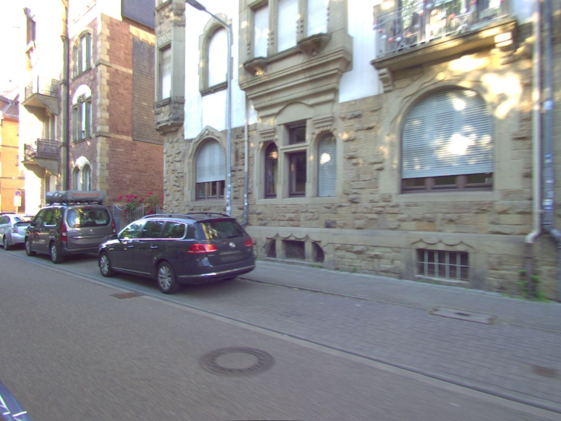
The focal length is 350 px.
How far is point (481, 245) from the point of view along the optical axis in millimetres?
6611

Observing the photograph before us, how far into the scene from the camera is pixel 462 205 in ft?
22.6

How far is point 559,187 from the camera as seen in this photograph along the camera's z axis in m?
5.95

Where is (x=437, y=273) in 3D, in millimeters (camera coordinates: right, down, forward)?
(3202, 1254, 7293)

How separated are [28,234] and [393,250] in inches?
483

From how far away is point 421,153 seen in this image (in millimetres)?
7584

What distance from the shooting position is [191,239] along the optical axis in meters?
6.34

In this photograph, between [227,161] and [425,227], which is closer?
[425,227]

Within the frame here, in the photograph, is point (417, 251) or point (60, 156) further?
point (60, 156)

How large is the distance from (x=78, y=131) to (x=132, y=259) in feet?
49.4

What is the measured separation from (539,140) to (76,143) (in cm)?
2030

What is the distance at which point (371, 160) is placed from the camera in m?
8.03

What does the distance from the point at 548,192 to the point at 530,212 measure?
0.41 m

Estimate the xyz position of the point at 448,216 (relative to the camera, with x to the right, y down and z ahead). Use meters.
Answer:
(3.31, 0.11, 7.01)

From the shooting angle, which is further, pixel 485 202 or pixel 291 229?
pixel 291 229

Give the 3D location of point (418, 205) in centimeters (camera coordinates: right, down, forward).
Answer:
(288, -10, 743)

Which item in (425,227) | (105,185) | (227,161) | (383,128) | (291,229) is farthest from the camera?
(105,185)

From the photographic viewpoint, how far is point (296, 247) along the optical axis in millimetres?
9750

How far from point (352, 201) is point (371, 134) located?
5.09 feet

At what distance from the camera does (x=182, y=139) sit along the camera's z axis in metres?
12.7

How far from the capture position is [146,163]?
1910 cm

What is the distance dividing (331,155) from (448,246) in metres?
3.56

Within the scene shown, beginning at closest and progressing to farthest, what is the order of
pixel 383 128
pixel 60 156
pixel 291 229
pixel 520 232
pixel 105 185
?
pixel 520 232, pixel 383 128, pixel 291 229, pixel 105 185, pixel 60 156
